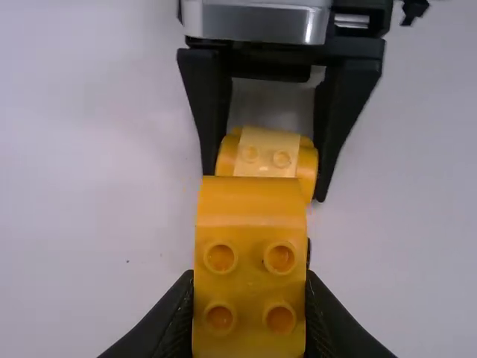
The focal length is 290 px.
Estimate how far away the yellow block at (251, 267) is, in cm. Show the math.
Actual size ≈ 3.1 cm
Edge pixels: (195, 266), (306, 269)
Size in the image = √((306 − 195)² + (269 − 266)²) = 111 px
Depth = focal length × actual size ÷ size in the image = 290 × 3.1 ÷ 111 = 8.1 cm
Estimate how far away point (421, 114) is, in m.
0.197
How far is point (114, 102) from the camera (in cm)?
21.3
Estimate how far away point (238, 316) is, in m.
0.081
